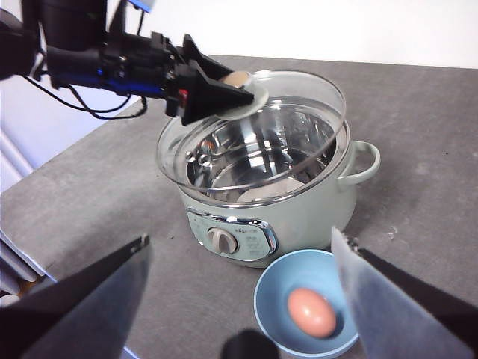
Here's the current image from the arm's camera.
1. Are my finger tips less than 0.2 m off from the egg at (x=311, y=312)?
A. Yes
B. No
B
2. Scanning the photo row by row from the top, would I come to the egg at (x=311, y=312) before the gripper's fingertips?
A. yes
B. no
B
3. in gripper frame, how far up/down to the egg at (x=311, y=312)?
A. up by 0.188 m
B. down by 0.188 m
B
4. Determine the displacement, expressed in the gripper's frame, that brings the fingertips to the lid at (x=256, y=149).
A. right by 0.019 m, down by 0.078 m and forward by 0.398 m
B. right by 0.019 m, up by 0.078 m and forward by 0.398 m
A
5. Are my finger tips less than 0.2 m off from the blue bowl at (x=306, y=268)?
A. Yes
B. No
B
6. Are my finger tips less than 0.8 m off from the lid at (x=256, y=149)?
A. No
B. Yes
B
